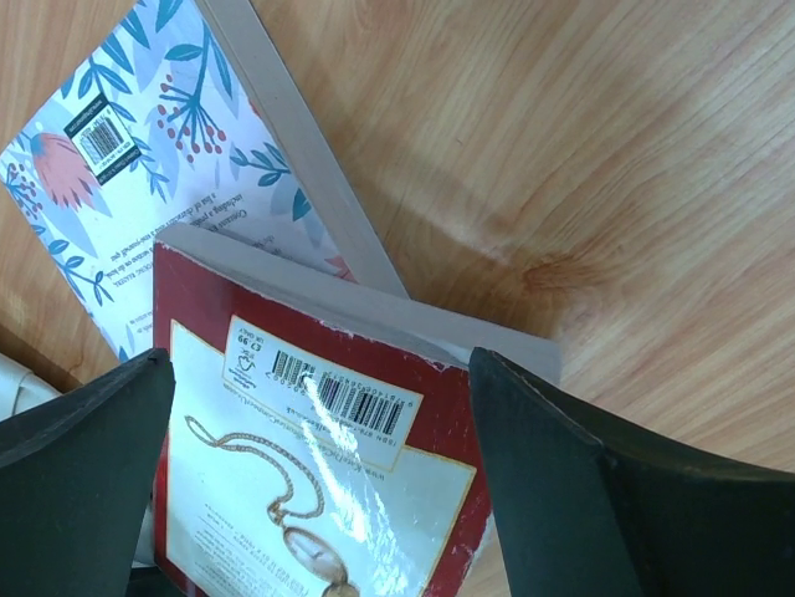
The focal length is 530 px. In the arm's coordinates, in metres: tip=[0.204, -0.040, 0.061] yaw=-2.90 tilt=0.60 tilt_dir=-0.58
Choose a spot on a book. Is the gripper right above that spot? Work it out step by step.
Book: pixel (172, 137)
Going straight down, the gripper lands at: (303, 353)
Error right in the image: about -0.056 m
Error up in the image: about 0.053 m
Image right, in the arm's axes = (cos(yaw), sin(yaw)) = (cos(-2.90), sin(-2.90)) = (-0.971, -0.239)
Image up, in the arm's axes = (-sin(yaw), cos(yaw)) = (0.239, -0.971)
Move = error right * image right + error up * image up = -0.056 * (-0.971, -0.239) + 0.053 * (0.239, -0.971) = (0.067, -0.038) m
Target = tip + move = (0.204, -0.040) + (0.067, -0.038) = (0.271, -0.078) m
Distance to move = sqrt(0.067^2 + (-0.038)^2) = 0.077 m
Lined up (within 0.02 m)? 0.077 >= 0.02, so no
